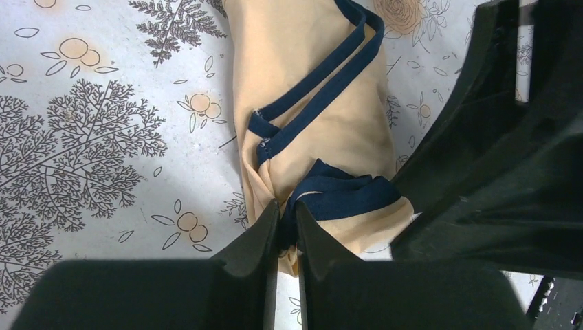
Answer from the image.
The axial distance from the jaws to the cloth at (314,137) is 28 millimeters.
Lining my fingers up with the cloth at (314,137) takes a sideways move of 13 millimeters to the right.
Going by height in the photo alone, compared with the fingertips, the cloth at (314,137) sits higher.
